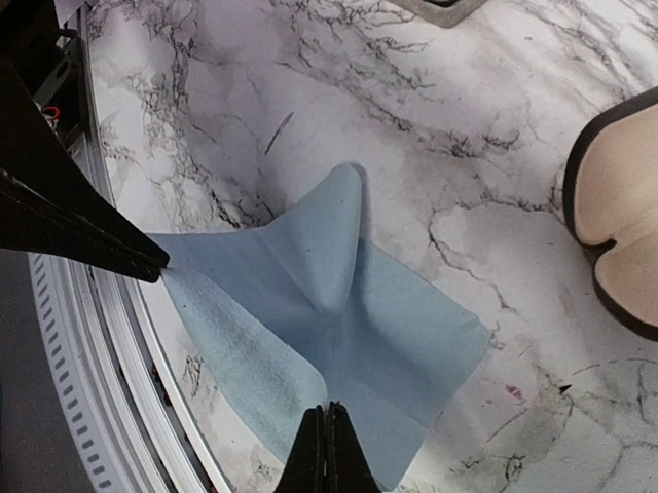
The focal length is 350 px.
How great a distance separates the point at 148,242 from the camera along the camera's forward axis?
0.325ft

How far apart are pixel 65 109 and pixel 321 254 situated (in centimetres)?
31.0

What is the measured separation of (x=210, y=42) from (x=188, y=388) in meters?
0.24

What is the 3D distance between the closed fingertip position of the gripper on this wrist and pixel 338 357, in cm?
5.5

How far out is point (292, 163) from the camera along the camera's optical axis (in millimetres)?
183

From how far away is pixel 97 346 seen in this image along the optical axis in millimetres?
201

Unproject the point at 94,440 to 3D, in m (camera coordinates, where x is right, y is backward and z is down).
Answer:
(-0.158, -0.187, 0.137)

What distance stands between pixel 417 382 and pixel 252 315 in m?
0.07

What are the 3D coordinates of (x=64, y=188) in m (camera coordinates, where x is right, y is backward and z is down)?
(-0.065, -0.073, -0.014)

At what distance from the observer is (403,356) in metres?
0.14

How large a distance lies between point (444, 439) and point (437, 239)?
0.09 metres

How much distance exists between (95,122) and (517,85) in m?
0.32

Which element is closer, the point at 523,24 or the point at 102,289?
the point at 523,24

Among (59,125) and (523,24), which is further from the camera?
(59,125)

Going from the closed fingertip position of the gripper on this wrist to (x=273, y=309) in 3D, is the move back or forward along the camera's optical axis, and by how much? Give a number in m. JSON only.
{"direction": "forward", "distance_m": 0.048}

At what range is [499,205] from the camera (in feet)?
0.48

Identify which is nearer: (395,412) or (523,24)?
(395,412)

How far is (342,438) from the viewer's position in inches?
2.93

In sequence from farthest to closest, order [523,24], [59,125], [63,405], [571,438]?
[59,125] > [63,405] > [523,24] > [571,438]

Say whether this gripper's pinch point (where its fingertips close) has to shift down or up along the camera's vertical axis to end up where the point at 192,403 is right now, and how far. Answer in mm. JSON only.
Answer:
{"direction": "down", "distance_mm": 34}

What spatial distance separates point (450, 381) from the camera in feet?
0.45

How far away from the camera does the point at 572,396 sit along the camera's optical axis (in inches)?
4.65

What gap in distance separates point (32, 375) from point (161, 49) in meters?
0.30

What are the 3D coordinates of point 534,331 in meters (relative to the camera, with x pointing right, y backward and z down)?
(0.092, -0.131, 0.038)

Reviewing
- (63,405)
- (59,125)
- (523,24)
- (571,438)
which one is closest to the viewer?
(571,438)

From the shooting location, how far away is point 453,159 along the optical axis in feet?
0.52

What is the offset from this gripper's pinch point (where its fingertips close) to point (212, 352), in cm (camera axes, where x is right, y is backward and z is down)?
(-3.8, -2.0, -1.5)
